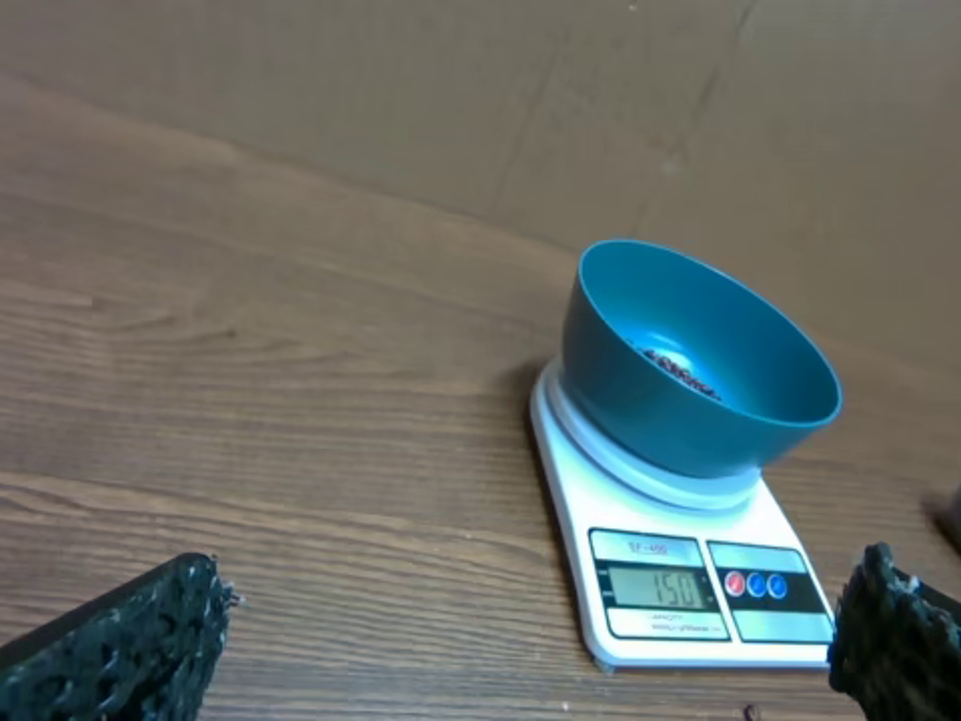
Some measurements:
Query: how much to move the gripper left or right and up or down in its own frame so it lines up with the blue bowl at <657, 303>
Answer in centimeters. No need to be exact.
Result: 8 to the right, 9 down
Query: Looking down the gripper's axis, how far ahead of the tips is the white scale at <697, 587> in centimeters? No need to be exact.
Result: 17
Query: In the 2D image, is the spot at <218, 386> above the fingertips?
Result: yes
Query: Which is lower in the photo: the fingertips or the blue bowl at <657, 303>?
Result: the fingertips
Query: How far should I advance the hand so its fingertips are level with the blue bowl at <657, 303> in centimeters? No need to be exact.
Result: 35
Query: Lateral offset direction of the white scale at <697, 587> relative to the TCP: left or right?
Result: right
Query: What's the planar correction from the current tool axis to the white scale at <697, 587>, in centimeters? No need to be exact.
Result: 8 to the right, 17 down
